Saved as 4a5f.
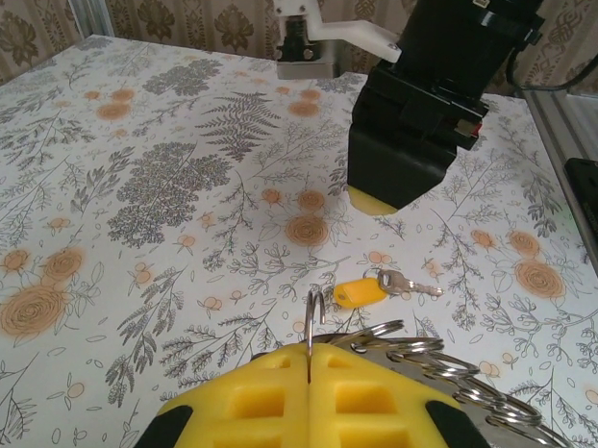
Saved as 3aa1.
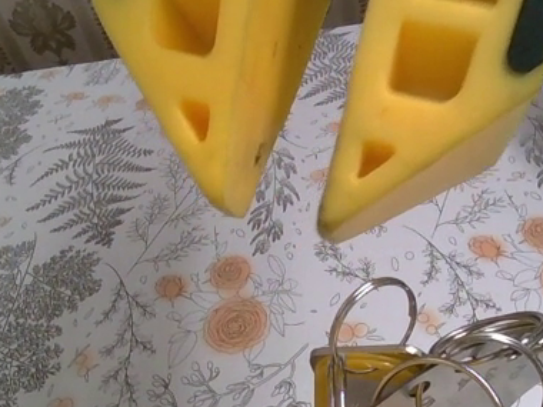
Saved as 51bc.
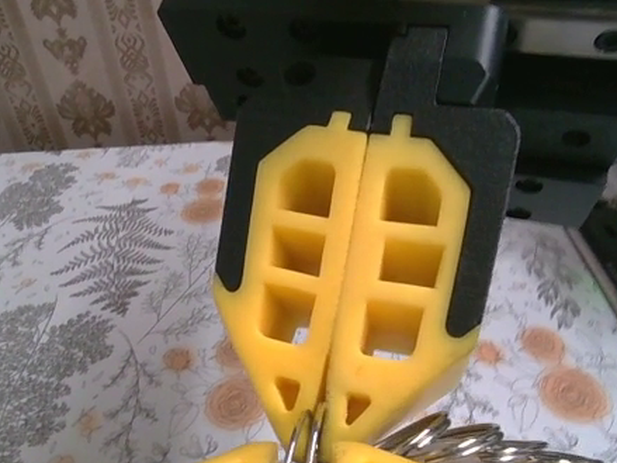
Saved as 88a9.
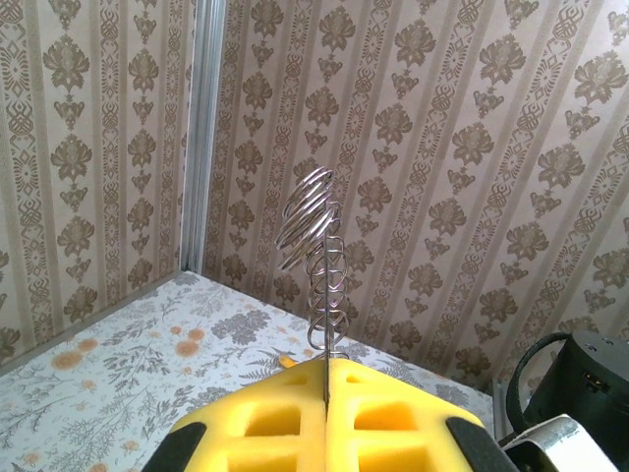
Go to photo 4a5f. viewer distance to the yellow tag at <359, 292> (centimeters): 28.2
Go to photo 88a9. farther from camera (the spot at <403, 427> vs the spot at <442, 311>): spot at <442, 311>
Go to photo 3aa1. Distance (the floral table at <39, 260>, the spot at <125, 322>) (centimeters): 9.5
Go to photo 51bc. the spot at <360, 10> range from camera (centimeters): 10.8
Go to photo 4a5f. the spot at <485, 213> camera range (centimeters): 36.7
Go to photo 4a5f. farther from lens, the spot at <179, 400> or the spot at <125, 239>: spot at <125, 239>
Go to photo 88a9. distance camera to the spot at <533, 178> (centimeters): 63.5
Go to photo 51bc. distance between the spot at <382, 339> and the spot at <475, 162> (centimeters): 3.9
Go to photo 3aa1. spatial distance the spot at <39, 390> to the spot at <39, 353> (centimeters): 2.7
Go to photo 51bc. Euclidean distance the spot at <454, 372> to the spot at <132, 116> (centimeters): 62.0
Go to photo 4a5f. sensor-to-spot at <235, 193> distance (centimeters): 37.0
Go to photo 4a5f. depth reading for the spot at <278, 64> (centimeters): 22.7
